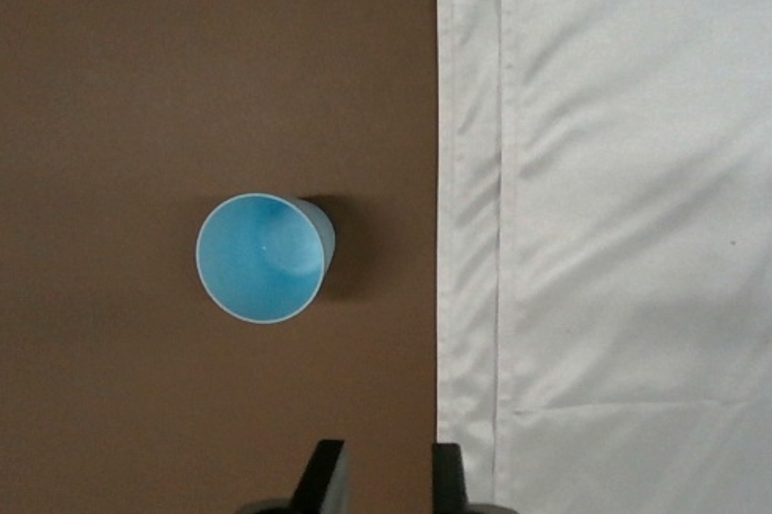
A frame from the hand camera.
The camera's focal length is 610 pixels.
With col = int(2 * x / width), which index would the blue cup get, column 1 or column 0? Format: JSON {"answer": "column 0"}
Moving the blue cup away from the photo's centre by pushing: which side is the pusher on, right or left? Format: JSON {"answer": "right"}
